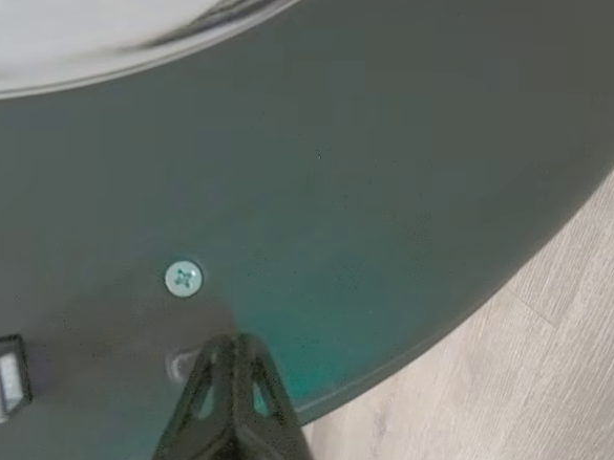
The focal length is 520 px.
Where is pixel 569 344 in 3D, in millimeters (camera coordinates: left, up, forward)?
(-302, -134, 623)

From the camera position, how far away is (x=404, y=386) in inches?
38.92

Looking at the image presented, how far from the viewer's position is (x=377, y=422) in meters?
1.113

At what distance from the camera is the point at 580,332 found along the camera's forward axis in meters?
0.606

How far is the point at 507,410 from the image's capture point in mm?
724

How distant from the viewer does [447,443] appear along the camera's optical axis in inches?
34.04

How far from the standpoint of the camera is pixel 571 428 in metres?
0.621

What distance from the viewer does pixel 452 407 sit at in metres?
0.851

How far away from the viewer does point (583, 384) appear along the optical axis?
603 millimetres

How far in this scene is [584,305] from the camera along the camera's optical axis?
0.603m
